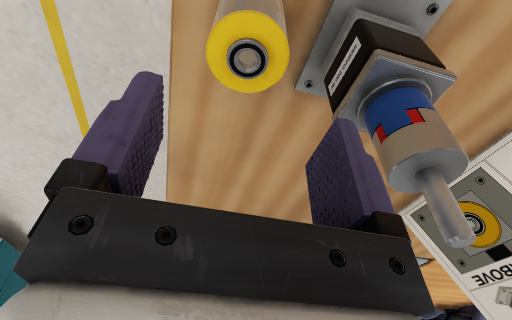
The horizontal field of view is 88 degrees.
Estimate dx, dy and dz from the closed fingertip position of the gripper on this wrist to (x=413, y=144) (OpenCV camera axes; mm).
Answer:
(87, 8, 7)

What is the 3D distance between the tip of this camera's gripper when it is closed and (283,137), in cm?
20.5

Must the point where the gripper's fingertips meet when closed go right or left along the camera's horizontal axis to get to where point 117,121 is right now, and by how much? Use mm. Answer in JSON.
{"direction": "left", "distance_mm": 40}

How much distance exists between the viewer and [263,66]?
0.177 m

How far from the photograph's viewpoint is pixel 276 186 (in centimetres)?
41.2

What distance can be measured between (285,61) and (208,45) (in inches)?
2.03

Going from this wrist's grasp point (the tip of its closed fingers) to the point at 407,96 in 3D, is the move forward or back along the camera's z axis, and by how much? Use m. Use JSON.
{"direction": "forward", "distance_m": 0.028}

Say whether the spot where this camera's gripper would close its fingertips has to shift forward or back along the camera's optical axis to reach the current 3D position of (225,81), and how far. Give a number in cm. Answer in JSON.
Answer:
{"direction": "forward", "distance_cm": 6.0}

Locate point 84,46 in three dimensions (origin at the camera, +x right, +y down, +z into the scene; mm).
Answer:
(-699, -462, 1074)

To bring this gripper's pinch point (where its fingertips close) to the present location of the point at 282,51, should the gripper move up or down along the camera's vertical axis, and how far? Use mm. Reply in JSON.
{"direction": "up", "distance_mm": 55}

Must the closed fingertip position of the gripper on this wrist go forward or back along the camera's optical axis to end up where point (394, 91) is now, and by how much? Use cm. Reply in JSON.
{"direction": "forward", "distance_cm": 3.4}

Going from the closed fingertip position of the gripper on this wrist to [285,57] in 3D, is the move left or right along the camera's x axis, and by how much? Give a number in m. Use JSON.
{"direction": "right", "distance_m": 0.025}

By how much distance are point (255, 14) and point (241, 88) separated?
5.2 centimetres

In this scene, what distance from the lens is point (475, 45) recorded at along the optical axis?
239 millimetres

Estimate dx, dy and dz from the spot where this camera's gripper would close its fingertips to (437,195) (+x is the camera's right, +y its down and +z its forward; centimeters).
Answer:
(9.5, 3.4, 0.0)

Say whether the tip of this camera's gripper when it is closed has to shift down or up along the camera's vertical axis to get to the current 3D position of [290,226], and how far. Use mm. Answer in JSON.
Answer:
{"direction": "down", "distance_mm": 34}

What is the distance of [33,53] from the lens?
43.34 inches

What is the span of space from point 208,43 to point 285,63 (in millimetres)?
52

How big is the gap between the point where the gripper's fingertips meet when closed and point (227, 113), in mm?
180

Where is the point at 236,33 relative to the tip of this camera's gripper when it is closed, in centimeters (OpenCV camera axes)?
(-0.7, -6.3, 3.4)
